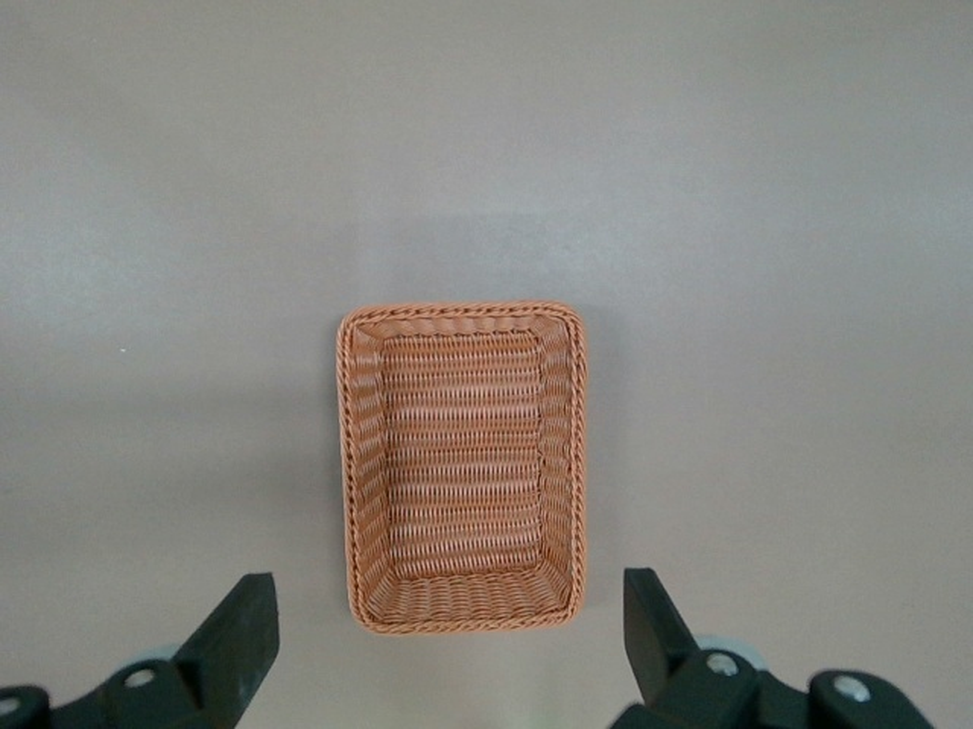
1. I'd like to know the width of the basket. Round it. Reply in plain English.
The width across the basket works out to 24 centimeters.
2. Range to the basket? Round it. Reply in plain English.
Judging by eye, the basket is 64 centimeters from the camera.
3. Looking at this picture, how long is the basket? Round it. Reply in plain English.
At its longest, the basket measures roughly 34 centimeters.
